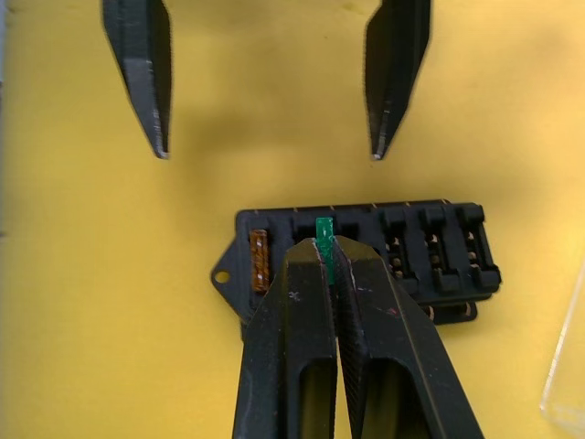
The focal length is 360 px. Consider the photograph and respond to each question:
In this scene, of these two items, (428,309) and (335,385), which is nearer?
(335,385)

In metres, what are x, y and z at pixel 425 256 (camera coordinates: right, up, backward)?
(0.049, -0.014, -0.135)

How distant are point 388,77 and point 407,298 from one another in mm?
76

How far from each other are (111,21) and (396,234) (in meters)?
0.116

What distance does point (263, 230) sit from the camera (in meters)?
0.129

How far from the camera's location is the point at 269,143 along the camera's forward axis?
154 mm

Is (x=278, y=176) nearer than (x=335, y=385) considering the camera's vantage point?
No

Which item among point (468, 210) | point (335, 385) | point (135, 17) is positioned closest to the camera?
point (335, 385)

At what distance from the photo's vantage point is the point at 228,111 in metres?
0.155

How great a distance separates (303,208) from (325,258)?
0.046m

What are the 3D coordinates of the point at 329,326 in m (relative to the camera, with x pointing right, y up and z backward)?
(0.006, -0.019, -0.062)

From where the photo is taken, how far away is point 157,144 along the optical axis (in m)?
0.114

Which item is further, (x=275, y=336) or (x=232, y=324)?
(x=232, y=324)

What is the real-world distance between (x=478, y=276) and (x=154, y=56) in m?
0.132

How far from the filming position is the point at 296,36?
6.90 inches

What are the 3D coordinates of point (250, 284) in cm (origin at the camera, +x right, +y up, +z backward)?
(-1.5, -2.3, -12.5)

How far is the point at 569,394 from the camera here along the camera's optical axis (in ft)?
0.446

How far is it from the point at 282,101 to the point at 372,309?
0.120 meters

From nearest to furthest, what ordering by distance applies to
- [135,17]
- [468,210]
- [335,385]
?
[335,385] → [135,17] → [468,210]

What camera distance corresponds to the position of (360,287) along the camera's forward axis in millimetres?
69

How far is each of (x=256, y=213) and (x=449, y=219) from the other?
74mm

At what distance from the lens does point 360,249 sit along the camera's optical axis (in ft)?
0.279

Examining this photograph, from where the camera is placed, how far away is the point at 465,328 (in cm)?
14.0
